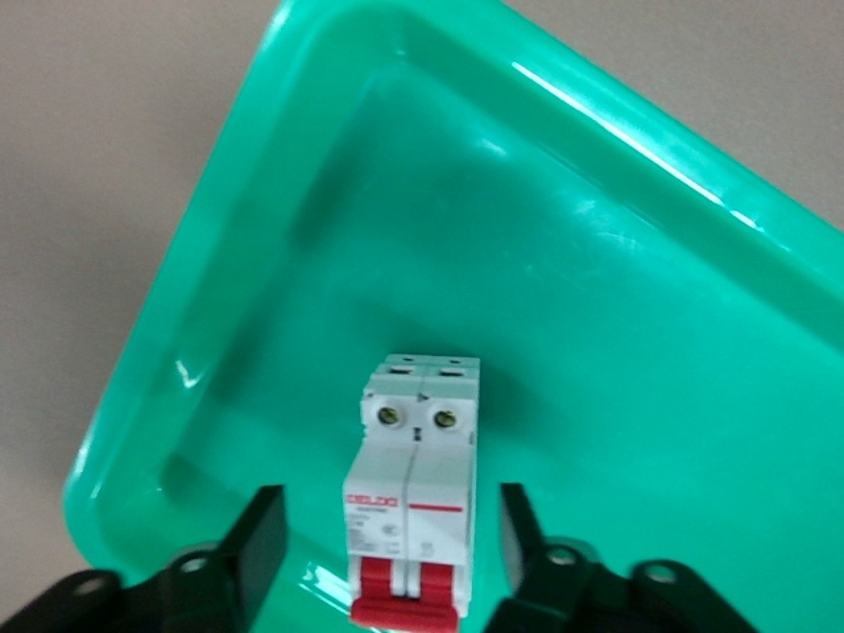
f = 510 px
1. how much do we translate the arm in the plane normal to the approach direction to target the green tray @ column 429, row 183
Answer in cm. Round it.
1 right and 10 up
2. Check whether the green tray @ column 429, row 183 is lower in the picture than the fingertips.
no
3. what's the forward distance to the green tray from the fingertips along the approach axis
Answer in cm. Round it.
3
